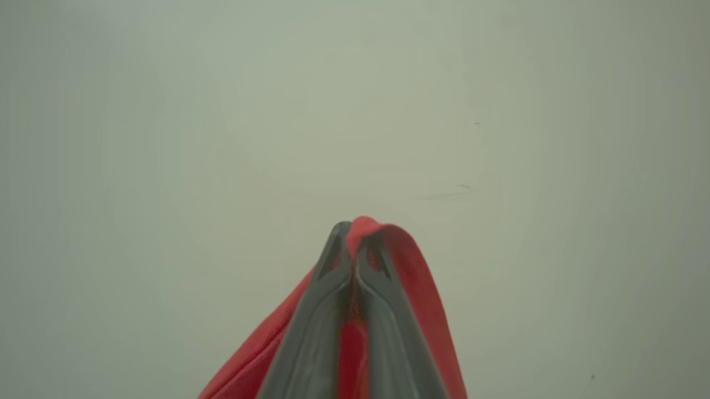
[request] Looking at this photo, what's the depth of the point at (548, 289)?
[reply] 18.2 inches.
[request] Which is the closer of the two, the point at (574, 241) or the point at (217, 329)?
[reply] The point at (574, 241).
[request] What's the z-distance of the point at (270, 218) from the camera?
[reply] 22.2 inches.
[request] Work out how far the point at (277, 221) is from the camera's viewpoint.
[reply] 22.1 inches.
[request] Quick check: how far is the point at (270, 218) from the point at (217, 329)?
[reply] 8.5 inches.
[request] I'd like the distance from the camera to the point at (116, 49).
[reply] 23.9 inches.
